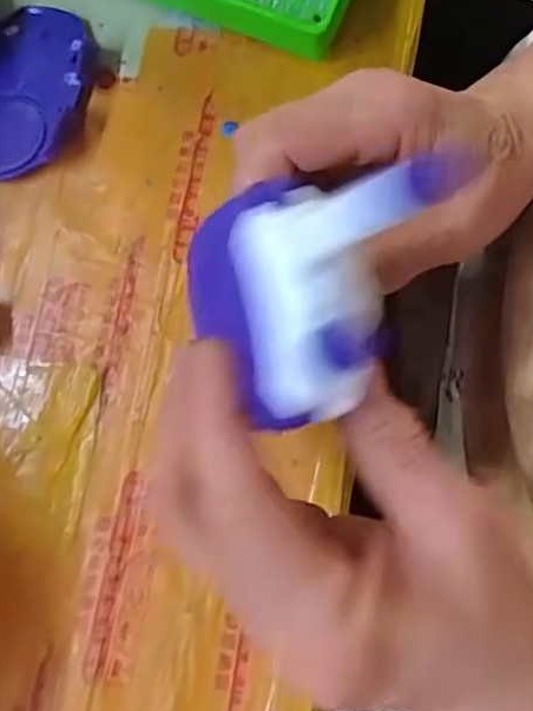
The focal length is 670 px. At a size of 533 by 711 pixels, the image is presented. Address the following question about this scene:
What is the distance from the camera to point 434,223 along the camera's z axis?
8.69 inches

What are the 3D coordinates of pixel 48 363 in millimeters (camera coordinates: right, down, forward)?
(-93, -1, 317)

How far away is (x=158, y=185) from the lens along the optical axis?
1.021 ft

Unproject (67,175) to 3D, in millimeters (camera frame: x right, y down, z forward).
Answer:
(-90, -86, 313)

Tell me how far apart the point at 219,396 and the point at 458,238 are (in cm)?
10.2

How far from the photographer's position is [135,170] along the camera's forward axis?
0.312 meters

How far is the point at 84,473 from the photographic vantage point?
0.315 meters

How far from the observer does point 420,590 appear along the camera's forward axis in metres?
0.188

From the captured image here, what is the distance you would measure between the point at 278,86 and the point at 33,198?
0.405 ft

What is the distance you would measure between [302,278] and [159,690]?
0.706ft

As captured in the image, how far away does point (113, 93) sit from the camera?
12.26 inches

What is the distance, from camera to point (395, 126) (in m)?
0.209

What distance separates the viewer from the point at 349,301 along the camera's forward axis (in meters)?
0.160

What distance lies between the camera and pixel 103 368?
1.032 feet

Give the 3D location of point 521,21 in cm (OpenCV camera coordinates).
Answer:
(18.2, -23.9, 42.1)

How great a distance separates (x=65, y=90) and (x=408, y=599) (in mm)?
258

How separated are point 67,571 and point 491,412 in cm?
18.7
